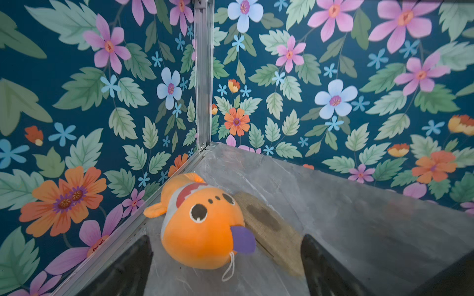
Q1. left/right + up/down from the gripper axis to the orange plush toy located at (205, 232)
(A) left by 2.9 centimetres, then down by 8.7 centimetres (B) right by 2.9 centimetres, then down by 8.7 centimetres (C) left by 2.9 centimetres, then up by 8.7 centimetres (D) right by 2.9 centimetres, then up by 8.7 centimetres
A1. (A)

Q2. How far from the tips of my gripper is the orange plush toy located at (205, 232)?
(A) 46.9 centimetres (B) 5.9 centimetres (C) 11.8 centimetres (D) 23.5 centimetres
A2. (C)

